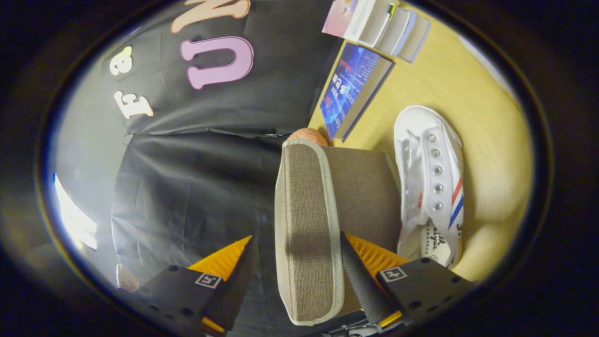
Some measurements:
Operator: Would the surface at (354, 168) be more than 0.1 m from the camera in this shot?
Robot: Yes
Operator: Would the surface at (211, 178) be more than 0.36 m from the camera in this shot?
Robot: Yes
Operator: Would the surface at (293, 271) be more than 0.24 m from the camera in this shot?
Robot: No
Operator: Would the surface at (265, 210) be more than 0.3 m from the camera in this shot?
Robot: Yes
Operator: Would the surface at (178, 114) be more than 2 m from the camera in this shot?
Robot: No
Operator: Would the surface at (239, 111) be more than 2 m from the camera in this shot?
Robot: No
